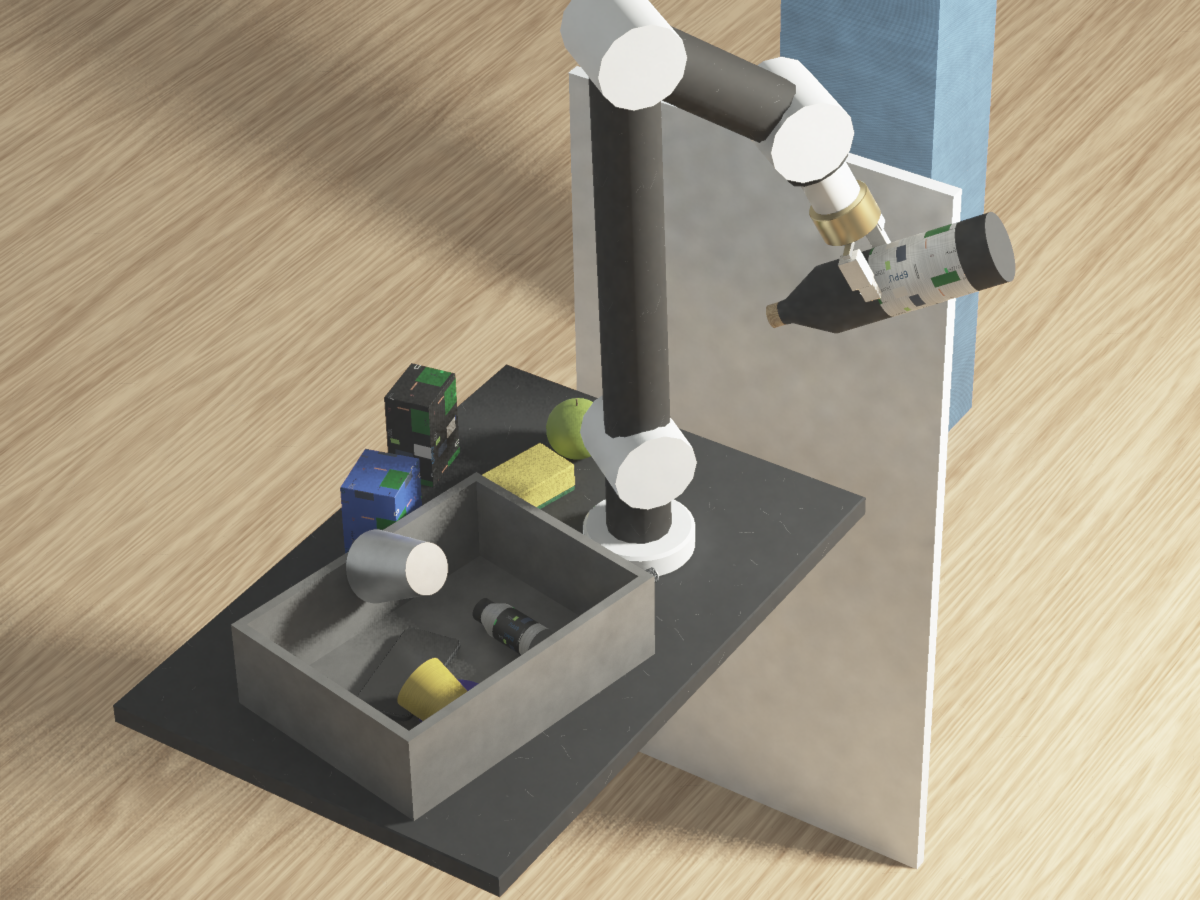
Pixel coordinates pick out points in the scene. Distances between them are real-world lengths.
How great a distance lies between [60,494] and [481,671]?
1791 millimetres

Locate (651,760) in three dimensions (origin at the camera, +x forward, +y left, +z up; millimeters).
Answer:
(5086, -78, -468)

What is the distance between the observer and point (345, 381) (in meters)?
5.89

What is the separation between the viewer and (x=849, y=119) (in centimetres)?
395.8

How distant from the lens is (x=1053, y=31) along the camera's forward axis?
682.3 cm

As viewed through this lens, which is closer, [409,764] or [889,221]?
[409,764]

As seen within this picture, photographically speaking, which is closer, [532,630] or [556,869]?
[532,630]

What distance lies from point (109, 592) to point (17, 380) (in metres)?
0.64

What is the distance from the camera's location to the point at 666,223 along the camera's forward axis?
4.50 metres

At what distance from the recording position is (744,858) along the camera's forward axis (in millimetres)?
4913

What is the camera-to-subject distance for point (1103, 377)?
586.0cm

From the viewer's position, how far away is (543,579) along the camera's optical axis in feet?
13.55

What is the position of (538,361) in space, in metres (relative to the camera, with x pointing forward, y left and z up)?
(5.926, 0.108, 0.156)

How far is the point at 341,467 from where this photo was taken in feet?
18.66

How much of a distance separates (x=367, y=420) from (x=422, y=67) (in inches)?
47.01

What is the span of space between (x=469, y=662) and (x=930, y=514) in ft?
2.54
